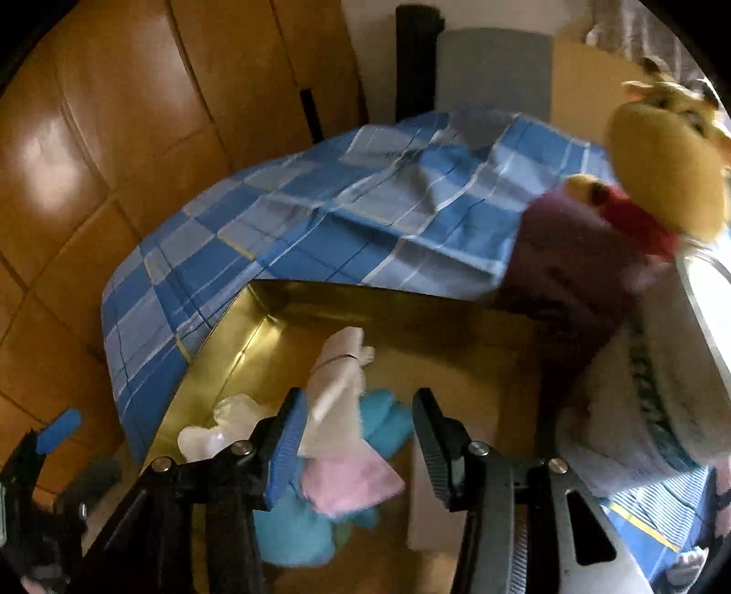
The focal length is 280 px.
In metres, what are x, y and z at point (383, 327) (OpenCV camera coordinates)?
(0.022, 0.008, 0.263)

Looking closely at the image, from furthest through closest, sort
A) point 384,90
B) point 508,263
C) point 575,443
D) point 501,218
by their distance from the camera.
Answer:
point 384,90
point 501,218
point 508,263
point 575,443

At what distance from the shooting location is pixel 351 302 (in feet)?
0.837

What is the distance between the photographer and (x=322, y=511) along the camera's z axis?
0.477 ft

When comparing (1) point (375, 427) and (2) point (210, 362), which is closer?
(1) point (375, 427)

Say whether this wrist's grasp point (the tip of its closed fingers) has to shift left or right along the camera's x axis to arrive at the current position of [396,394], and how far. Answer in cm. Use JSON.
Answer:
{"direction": "right", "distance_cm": 3.0}

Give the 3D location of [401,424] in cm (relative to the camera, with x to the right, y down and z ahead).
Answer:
(3.0, 7.5, 18.9)

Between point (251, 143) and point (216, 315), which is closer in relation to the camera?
point (216, 315)

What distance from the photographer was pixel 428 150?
0.457 meters

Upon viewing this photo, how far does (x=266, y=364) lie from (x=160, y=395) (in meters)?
0.155

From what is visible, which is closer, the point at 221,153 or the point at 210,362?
the point at 210,362

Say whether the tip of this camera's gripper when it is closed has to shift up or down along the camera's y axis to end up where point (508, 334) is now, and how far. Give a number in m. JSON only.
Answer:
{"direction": "up", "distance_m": 0.024}

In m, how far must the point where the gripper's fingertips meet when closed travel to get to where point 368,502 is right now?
0.089

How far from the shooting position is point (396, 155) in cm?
50.4

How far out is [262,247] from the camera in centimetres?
39.8

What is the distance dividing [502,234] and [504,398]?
216 mm

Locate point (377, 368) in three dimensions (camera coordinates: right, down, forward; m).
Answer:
(0.016, 0.043, 0.244)

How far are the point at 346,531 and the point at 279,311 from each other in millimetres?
231

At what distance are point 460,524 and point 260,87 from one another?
1172 mm

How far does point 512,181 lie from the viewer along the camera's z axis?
374 mm

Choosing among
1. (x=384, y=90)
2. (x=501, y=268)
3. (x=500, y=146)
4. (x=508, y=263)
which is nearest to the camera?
(x=508, y=263)

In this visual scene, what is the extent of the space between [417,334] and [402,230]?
16.4cm

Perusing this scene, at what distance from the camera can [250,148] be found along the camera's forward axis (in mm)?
802

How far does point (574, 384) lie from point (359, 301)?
19.9 centimetres

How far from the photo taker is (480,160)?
41.2cm

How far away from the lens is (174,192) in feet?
2.200

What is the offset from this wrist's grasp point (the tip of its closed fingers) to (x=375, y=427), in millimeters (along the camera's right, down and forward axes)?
(10, 39, 56)
